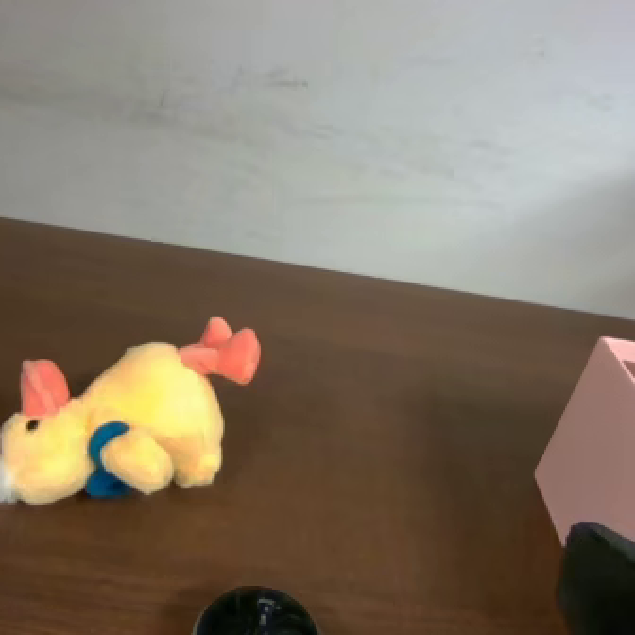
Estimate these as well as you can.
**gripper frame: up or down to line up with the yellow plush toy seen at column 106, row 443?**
down

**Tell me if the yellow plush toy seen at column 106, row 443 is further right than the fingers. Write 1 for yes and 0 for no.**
0

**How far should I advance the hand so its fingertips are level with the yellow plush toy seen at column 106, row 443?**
170 mm

